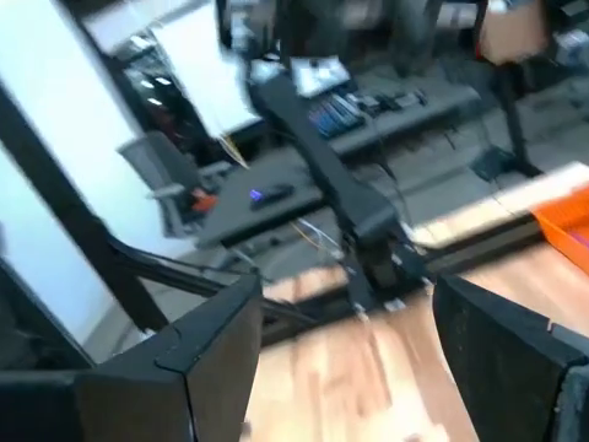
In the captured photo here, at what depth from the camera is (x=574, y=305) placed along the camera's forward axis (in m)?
0.446

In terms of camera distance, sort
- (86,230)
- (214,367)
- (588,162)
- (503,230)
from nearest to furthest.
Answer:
1. (214,367)
2. (86,230)
3. (503,230)
4. (588,162)

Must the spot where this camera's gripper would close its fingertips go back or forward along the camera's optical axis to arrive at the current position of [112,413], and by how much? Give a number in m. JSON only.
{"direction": "back", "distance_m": 0.068}

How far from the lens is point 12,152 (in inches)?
20.22

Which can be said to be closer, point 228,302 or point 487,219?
point 228,302

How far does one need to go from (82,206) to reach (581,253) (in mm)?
650

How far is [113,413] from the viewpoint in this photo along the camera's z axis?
41 mm

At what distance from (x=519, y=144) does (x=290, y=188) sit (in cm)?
199.1

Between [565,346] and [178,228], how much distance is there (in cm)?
284.3

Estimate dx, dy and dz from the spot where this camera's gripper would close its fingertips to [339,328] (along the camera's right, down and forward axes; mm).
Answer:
(52, 145, 494)

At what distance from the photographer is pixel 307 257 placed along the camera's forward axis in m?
2.718

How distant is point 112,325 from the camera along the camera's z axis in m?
3.114

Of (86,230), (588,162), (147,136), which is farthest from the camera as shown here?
(147,136)

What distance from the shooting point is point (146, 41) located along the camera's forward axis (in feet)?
10.698

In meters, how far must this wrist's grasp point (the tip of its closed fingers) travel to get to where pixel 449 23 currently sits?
0.246

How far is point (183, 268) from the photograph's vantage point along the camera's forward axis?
61.4cm

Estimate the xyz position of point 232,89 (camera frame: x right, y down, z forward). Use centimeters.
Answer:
(-45.4, -97.7, 296.2)

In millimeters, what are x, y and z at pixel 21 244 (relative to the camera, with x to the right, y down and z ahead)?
(-1605, 141, 2410)

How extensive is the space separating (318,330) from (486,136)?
3025mm

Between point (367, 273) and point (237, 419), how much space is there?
1.751 ft

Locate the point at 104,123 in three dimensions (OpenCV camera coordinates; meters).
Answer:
(-1.516, -0.783, 3.252)

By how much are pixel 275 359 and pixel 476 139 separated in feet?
10.291

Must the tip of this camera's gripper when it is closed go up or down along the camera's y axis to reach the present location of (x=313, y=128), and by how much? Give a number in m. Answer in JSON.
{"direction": "up", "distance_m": 0.157}

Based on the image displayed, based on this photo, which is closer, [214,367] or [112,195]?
[214,367]

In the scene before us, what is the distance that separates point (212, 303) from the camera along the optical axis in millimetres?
83

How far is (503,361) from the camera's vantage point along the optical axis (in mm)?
71

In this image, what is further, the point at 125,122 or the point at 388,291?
the point at 125,122
